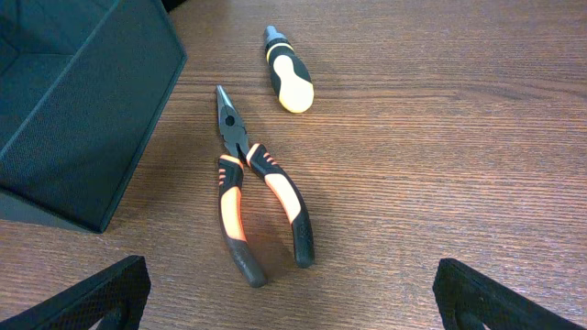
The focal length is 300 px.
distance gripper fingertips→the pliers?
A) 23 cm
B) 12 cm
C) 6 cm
B
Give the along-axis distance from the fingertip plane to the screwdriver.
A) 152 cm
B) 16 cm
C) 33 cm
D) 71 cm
B
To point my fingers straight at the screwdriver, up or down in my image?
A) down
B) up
B
